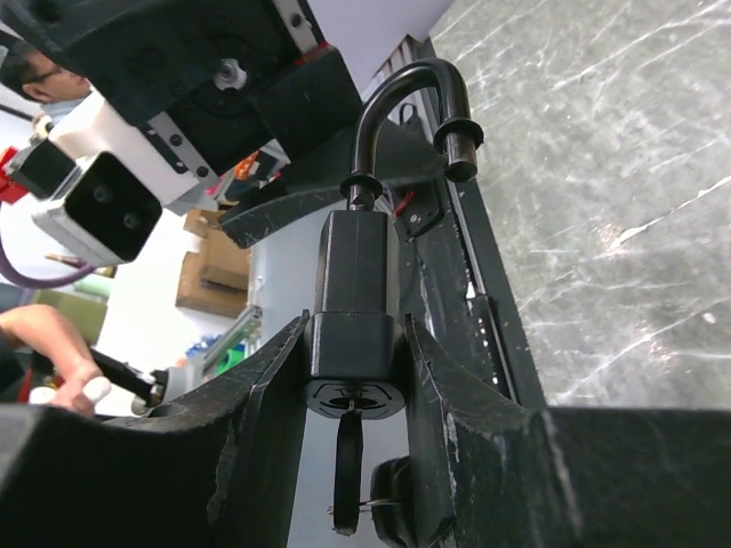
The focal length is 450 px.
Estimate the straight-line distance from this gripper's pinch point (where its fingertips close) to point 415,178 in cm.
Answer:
7.4

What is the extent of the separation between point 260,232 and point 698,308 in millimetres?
291

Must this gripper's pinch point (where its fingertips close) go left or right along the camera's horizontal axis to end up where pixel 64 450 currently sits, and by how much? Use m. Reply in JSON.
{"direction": "left", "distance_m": 0.021}

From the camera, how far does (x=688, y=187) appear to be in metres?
0.329

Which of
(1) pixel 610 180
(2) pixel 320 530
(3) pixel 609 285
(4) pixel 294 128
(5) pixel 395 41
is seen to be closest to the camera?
(4) pixel 294 128

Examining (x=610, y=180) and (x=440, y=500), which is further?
(x=610, y=180)

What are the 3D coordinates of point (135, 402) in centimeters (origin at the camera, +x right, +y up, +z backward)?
(-53.1, -29.2, -99.2)

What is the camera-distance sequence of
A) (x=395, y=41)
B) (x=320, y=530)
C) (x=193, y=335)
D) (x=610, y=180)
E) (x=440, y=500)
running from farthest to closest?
(x=193, y=335), (x=395, y=41), (x=320, y=530), (x=610, y=180), (x=440, y=500)

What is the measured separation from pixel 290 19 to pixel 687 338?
1.030 ft

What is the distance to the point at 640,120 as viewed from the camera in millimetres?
377

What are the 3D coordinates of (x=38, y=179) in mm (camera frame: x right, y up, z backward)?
(-143, 39, -189)

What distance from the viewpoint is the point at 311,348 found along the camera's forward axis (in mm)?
106

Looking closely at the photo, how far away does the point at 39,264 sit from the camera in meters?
2.254

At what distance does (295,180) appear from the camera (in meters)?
0.224

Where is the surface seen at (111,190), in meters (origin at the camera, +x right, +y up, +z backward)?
(-0.124, 0.038, -0.210)

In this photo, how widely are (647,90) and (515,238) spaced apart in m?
0.167

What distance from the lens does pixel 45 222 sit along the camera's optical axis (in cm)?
19.3

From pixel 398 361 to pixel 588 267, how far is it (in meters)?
0.321

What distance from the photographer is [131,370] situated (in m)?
1.003

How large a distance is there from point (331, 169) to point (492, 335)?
0.926 ft

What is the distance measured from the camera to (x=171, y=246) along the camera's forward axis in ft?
8.777

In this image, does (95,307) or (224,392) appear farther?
(95,307)

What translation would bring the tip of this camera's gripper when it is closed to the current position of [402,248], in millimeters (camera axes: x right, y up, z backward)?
(42, 48, -429)

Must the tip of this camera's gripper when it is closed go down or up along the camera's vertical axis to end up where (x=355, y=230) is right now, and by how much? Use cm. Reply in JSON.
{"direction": "up", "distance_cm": 3.0}

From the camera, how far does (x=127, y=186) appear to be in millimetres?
218

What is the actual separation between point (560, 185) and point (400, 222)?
0.224 meters
